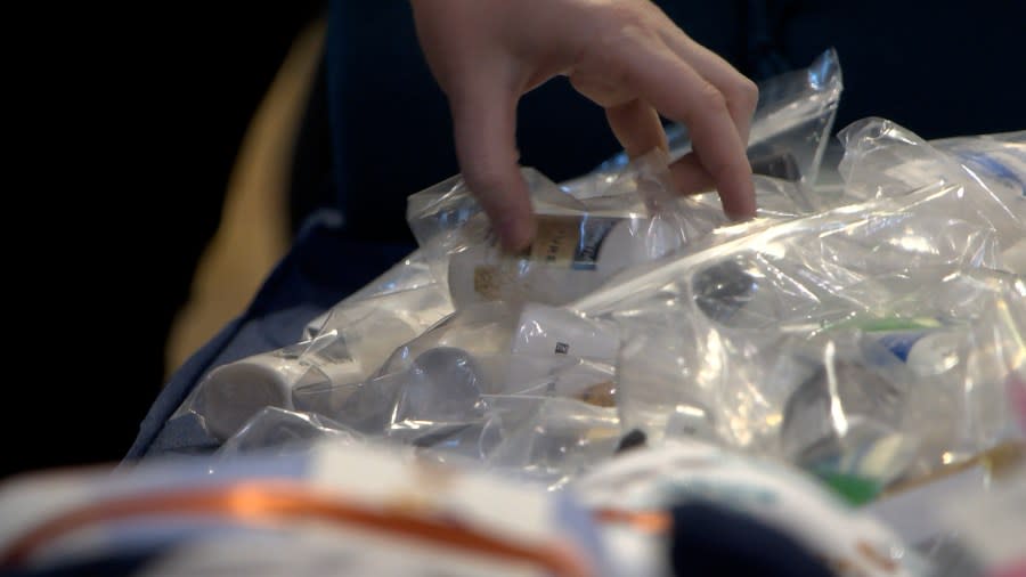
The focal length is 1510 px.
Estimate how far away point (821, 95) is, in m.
0.69
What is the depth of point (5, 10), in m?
0.95
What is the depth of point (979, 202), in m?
0.59
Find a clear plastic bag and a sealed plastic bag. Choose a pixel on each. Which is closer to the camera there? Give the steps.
Clear plastic bag: at (559, 237), depth ≈ 57.6 cm
Sealed plastic bag: at (776, 124), depth ≈ 69.0 cm
Compare the depths: 57.6 < 69.0
Closer to the camera: clear plastic bag
